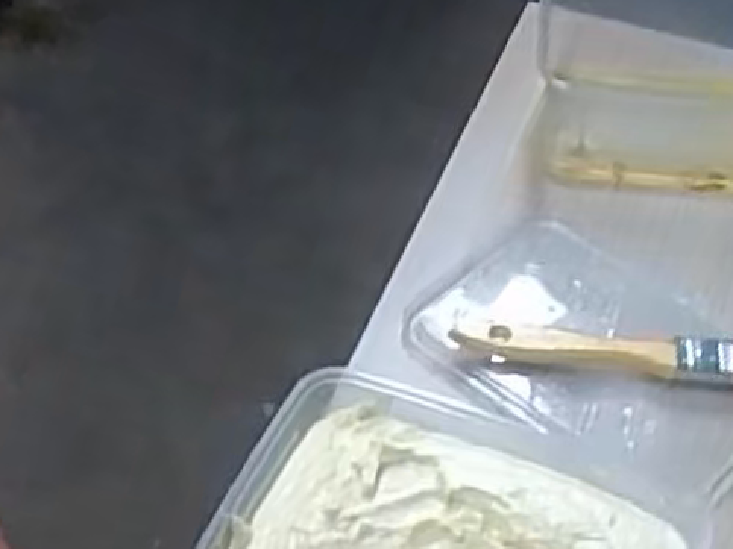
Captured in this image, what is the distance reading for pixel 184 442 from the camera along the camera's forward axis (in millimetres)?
1356

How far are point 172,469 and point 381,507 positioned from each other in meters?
0.935

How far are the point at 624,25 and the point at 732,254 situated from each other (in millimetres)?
182

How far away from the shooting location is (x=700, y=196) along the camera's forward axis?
25.17 inches

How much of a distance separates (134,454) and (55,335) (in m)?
0.566

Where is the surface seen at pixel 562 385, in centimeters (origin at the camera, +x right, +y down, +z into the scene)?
(9.3, 5.3, 54.9)

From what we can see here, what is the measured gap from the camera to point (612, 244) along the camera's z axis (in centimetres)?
61.6

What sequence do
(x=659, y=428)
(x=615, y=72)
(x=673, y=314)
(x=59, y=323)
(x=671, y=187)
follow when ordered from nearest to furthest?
1. (x=659, y=428)
2. (x=673, y=314)
3. (x=671, y=187)
4. (x=615, y=72)
5. (x=59, y=323)

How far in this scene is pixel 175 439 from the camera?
4.462 ft

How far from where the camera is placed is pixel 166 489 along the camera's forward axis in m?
1.335

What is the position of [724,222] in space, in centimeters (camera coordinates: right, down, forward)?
(19.5, -2.9, 62.9)

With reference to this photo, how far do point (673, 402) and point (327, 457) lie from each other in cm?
17.8

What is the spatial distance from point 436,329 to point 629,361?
0.094m

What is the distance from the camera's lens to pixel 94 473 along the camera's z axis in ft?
4.427

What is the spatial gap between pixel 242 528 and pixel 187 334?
1409 mm

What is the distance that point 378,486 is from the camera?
0.451m

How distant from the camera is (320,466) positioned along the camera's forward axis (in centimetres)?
45.3

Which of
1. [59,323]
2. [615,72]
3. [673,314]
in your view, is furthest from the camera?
[59,323]

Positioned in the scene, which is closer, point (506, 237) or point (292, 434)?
point (292, 434)

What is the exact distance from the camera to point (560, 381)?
0.550 m

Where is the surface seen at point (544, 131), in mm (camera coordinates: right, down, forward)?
(99, -80, 653)

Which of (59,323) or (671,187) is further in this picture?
(59,323)

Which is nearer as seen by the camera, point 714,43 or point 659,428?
point 659,428
